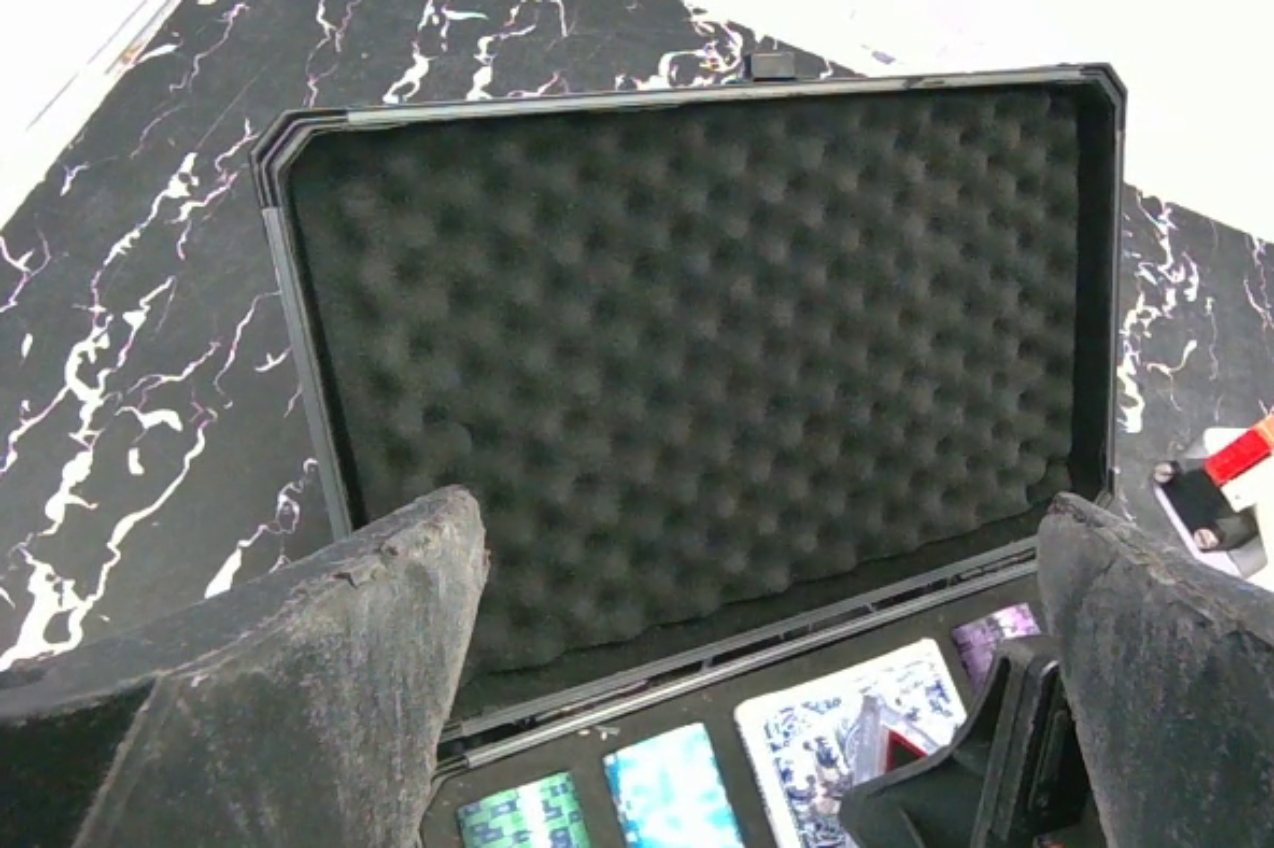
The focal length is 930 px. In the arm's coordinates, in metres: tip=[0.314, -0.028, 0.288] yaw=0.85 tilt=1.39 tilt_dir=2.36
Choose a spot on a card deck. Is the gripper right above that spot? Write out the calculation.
Card deck: at (799, 722)
Spot straight below the gripper: (567, 731)
Offset right in the image: about 0.085 m
Offset up in the image: about 0.006 m
Image right, in the arm's axes = (cos(yaw), sin(yaw)) = (cos(0.85), sin(0.85)) = (0.660, 0.751)
Image up, in the arm's axes = (-sin(yaw), cos(yaw)) = (-0.751, 0.660)
Move = offset right * image right + offset up * image up = 0.085 * (0.660, 0.751) + 0.006 * (-0.751, 0.660) = (0.052, 0.068) m
New position = tip + move = (0.314, -0.028) + (0.052, 0.068) = (0.366, 0.040) m
Distance to move = sqrt(0.052^2 + 0.068^2) = 0.086 m
Lined up (within 0.02 m)? 0.086 >= 0.02, so no
